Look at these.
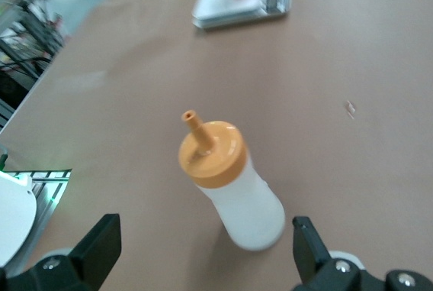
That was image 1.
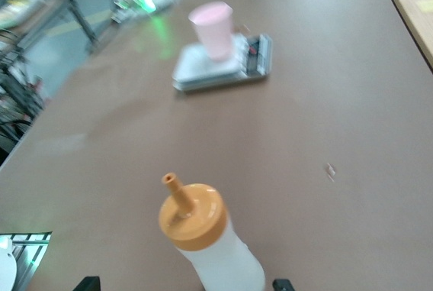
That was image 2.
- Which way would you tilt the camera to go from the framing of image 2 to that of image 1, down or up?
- down
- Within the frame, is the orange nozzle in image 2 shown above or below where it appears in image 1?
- below
